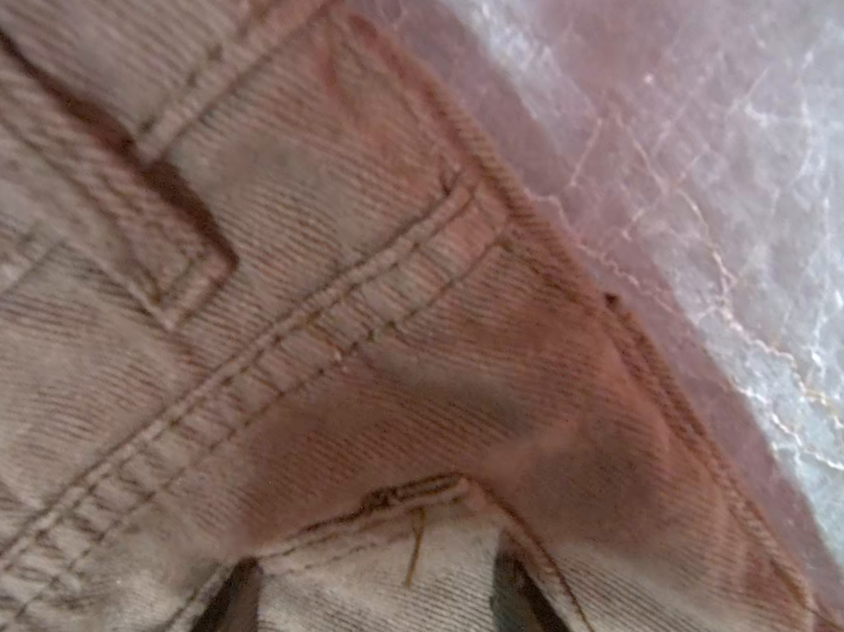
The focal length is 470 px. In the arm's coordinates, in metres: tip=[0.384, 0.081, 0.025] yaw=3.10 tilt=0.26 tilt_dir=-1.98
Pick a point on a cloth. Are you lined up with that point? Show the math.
Cloth: at (162, 347)
Going straight down, the gripper lands at: (370, 568)
Offset right in the image ≈ -0.039 m
Offset up in the image ≈ 0.046 m
Image right, in the arm's axes = (cos(yaw), sin(yaw)) = (cos(3.10), sin(3.10)) = (-0.999, 0.042)
Image up, in the arm's axes = (-sin(yaw), cos(yaw)) = (-0.042, -0.999)
Move = offset right × image right + offset up × image up = -0.039 × (-0.999, 0.042) + 0.046 × (-0.042, -0.999) = (0.037, -0.048) m
Goal = tip + move = (0.384, 0.081) + (0.037, -0.048) = (0.421, 0.033) m
Length of the move = √(0.037² + (-0.048)²) = 0.061 m
Lined up (within 0.02 m)? 0.061 ≥ 0.02, so no
